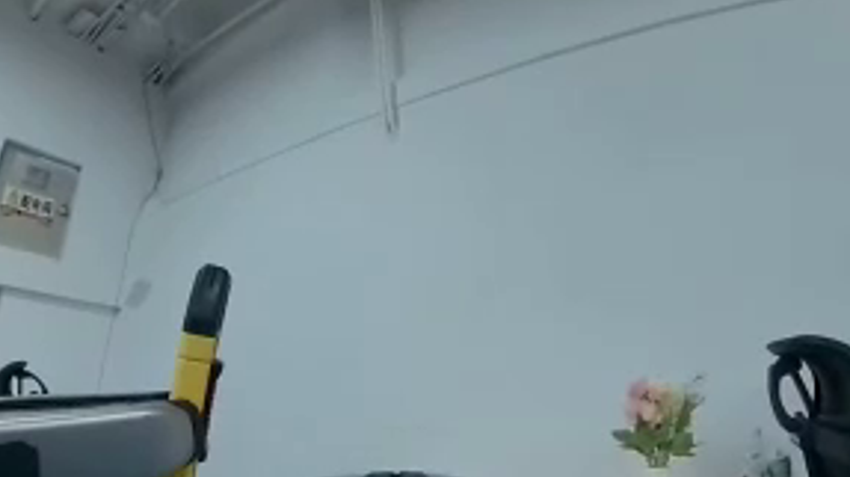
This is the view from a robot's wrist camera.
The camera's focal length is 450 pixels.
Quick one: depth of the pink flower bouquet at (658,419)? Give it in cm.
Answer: 62.6
